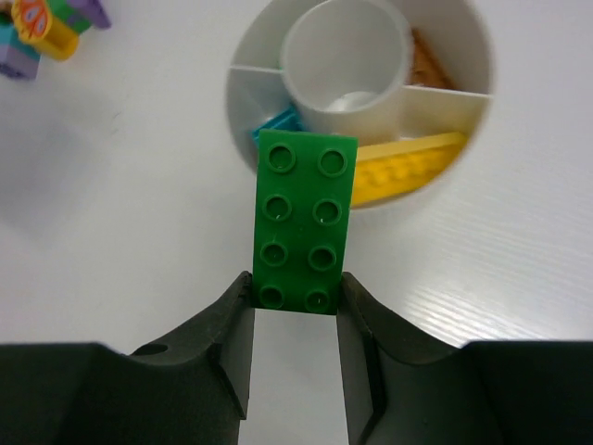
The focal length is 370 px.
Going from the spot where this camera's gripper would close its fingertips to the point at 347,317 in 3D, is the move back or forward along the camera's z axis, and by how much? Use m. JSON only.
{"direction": "back", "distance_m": 0.040}

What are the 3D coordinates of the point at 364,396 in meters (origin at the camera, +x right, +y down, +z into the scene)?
(0.015, 0.040, 0.084)

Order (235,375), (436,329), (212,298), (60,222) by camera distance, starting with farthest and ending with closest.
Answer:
(60,222), (212,298), (436,329), (235,375)

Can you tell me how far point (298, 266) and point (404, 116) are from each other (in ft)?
0.447

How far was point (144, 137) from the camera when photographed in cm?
33.5

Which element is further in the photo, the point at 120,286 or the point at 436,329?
the point at 120,286

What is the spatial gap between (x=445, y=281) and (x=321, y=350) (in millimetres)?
103

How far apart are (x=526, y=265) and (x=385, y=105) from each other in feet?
0.517

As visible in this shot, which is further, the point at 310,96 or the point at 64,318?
the point at 64,318

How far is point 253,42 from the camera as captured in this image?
0.221 m

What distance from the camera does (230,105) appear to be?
0.217 meters

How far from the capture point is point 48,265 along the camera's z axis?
1.108 feet

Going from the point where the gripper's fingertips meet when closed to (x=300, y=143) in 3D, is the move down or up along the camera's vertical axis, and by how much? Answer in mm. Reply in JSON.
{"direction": "up", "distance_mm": 50}

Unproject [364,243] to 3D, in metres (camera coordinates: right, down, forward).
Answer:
(0.048, 0.014, 0.274)

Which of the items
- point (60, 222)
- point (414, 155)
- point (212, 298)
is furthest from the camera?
point (60, 222)

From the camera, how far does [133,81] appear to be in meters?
0.349

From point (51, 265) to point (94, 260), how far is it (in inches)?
1.91

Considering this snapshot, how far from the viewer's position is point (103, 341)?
312mm

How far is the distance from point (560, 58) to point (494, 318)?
0.637 feet

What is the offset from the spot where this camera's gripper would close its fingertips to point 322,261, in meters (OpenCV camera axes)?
(0.010, -0.010, -0.021)

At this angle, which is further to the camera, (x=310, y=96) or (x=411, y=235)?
(x=411, y=235)

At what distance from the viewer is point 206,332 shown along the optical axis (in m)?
0.085

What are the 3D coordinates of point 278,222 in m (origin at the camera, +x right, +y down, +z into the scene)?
(-0.008, -0.001, 0.124)

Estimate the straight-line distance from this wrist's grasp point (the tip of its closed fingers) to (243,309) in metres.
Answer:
0.043

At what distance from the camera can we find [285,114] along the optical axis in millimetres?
238

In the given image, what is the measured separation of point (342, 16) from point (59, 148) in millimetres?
311

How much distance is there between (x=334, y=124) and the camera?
0.186 metres
